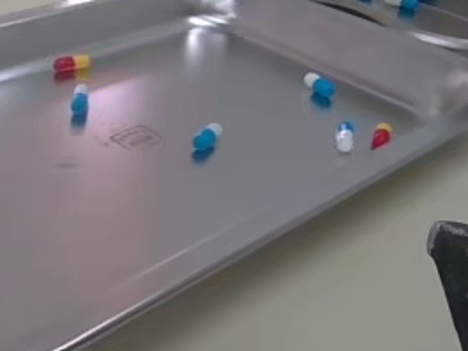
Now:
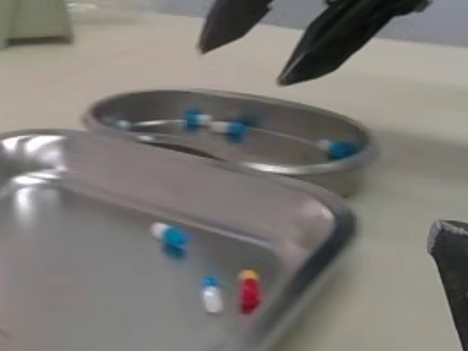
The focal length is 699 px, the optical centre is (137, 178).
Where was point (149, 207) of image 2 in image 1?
[306, 59]
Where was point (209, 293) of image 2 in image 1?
[343, 136]
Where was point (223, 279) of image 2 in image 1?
[359, 127]
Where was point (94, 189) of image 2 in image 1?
[258, 37]
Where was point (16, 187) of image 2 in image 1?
[189, 27]
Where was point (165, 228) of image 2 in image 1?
[316, 78]
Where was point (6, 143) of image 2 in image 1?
out of view
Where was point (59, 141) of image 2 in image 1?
out of view
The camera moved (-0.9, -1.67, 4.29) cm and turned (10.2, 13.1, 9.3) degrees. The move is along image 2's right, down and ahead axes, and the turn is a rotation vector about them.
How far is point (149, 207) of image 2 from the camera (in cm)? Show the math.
Match in image 1: (306, 59)
Lens distortion: small
Corrected for the turn = (306, 59) rotated by (-10.2, -13.1, -9.3) degrees = (131, 174)
Parallax in y = 174 - 207 = -33 px
Pixels from centre = 174 - 178 = -4 px
Depth = (focal length * move down - pixels from centre * move ahead) / parallax = (699 * (-1.67) - (-4) * 4.29) / (-33) = (-1167.33 - (-17.16)) / (-33) = -1150.17 / (-33) = 34.9 cm
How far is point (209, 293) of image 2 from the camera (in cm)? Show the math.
Match in image 1: (343, 136)
Lens distortion: small
Corrected for the turn = (343, 136) rotated by (-10.2, -13.1, -9.3) degrees = (179, 241)
Parallax in y = 241 - 293 = -52 px
Pixels from centre = 241 - 178 = 63 px
Depth = (focal length * move down - pixels from centre * move ahead) / parallax = (699 * (-1.67) - 63 * 4.29) / (-52) = (-1167.33 - 270.27) / (-52) = -1437.6 / (-52) = 27.6 cm
